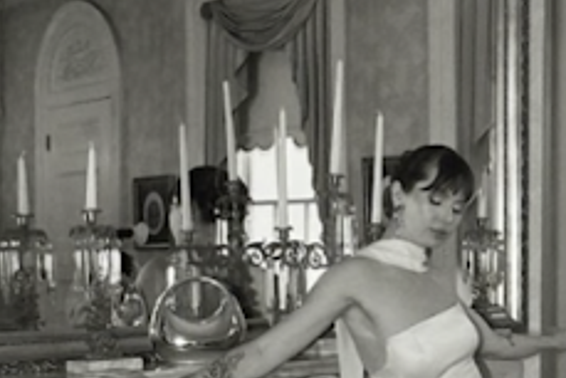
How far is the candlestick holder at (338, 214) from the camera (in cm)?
344.9
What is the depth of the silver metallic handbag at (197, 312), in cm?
291.0
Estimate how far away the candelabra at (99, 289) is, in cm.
293.6
